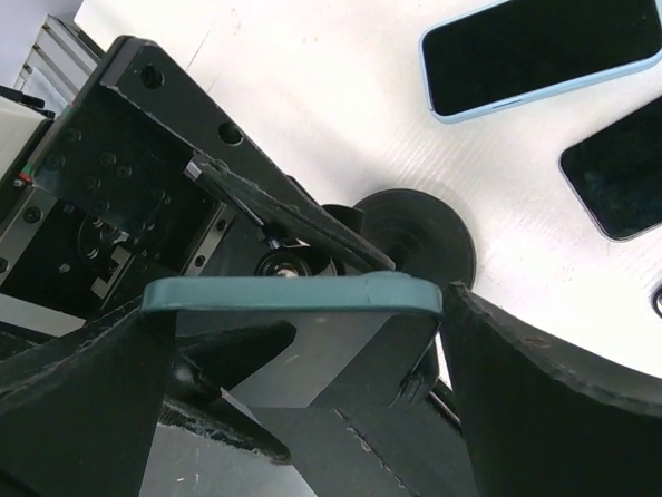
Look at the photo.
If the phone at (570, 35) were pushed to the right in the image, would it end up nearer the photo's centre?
no

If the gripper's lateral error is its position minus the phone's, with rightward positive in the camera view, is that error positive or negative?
negative

